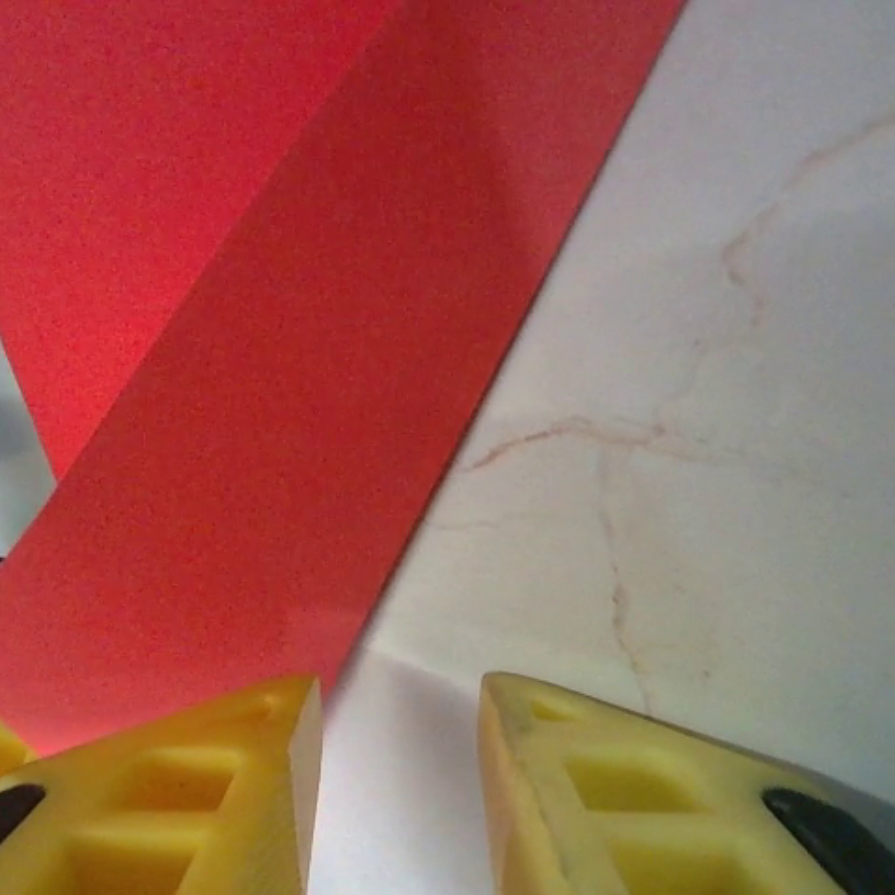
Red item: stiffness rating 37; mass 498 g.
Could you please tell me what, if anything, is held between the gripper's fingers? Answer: Nothing appears to be held between the gripper's fingers.
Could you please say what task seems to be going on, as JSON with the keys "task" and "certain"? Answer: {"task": "possibly approaching or handling the flat red item", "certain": false}
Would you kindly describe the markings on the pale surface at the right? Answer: Thin, brownish marble-like veins
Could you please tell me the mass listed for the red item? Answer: The listed mass of the red item is 498 g.
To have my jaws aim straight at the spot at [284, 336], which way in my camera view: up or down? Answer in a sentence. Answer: Go up to aim at the spot at [284, 336].
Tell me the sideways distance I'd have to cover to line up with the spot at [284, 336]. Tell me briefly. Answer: About 1.3 cm left.
